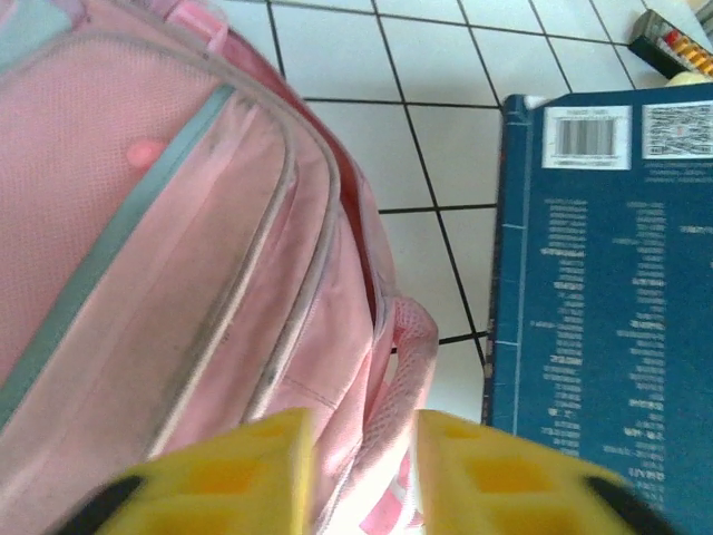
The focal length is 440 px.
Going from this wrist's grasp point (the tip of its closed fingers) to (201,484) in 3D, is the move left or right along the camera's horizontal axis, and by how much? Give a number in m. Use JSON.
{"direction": "left", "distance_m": 0.026}

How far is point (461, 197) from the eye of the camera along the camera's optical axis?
1.153 ft

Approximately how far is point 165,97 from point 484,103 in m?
0.286

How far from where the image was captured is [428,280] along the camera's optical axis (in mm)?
314

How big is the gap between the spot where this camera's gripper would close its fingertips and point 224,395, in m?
0.106

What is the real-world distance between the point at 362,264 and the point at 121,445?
5.05 inches

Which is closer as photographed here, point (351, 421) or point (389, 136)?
point (351, 421)

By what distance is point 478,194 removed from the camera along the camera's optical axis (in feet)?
1.176

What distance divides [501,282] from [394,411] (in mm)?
77

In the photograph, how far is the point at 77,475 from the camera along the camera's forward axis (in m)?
0.160

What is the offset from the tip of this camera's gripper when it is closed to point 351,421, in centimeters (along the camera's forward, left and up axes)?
(10.3, 0.3, -3.3)

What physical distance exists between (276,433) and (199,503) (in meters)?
0.022

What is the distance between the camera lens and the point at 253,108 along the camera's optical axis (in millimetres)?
230

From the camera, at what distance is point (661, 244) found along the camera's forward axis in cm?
16.9

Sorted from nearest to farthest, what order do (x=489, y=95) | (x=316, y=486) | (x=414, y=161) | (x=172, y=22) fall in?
(x=316, y=486) < (x=172, y=22) < (x=414, y=161) < (x=489, y=95)

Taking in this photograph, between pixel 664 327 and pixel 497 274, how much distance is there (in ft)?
0.206

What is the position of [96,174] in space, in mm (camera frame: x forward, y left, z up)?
(196, 116, 43)

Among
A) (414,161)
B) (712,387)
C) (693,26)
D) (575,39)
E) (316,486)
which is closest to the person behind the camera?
(712,387)

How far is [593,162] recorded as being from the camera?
0.604 feet

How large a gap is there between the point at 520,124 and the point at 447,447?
0.546 feet

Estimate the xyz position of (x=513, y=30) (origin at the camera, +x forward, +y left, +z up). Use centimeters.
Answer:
(45.3, -16.4, 24.8)

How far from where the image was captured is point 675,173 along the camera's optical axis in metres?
0.174

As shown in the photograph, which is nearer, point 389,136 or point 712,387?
point 712,387

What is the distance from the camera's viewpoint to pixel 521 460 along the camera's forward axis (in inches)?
2.81

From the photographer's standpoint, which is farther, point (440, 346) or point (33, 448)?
point (440, 346)

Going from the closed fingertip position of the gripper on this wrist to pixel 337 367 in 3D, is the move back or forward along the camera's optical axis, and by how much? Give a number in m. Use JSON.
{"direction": "forward", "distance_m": 0.104}

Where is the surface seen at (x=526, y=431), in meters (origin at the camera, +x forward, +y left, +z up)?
(0.167, -0.065, -0.061)
